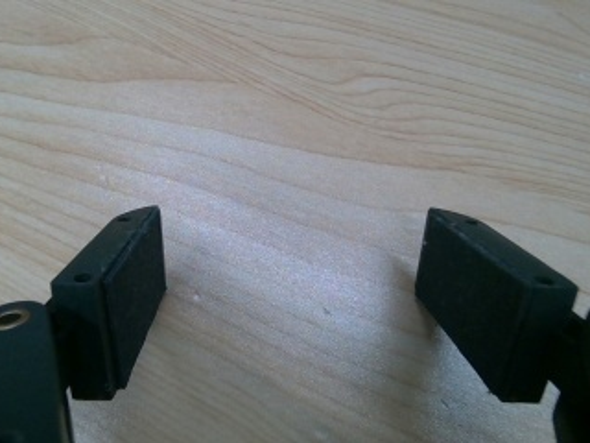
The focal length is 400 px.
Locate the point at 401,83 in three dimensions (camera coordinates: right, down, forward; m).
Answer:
(0.037, -0.048, 0.143)

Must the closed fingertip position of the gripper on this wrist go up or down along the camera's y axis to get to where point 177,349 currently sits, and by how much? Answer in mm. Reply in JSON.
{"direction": "down", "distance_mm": 22}

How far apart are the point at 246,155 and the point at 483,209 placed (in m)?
0.072

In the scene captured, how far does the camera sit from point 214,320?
9.9 cm

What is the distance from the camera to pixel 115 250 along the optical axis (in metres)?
0.069

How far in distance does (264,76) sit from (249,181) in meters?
0.044

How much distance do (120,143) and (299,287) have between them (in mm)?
72

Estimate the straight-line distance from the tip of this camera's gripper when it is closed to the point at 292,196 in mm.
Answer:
17

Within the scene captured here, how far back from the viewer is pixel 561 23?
166mm

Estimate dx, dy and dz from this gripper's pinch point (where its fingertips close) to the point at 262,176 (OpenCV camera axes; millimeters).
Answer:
(-8, -22, 7)

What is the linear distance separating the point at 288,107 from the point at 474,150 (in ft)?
0.199

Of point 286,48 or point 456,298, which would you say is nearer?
point 456,298

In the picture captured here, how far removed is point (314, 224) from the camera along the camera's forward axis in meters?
0.114

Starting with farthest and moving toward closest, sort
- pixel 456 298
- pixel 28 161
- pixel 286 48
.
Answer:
pixel 286 48 → pixel 28 161 → pixel 456 298

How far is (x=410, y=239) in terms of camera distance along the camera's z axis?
4.51 inches

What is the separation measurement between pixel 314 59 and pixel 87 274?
0.114 meters

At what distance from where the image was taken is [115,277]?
0.211 feet

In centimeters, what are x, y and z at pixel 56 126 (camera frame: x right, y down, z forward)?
(-7.7, -3.1, 12.2)

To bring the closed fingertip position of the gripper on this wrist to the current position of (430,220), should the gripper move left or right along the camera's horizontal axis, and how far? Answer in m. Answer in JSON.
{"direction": "right", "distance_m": 0.031}

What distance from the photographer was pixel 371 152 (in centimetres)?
12.8

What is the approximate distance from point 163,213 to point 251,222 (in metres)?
0.025

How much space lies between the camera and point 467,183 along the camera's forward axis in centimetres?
12.5

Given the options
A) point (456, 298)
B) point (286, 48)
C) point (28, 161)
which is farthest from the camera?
point (286, 48)

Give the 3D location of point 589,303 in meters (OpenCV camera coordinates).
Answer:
(0.076, 0.021, 0.111)

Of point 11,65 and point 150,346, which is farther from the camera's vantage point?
point 11,65

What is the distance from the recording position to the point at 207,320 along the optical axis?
0.323ft

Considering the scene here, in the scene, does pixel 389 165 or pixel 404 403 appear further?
pixel 389 165
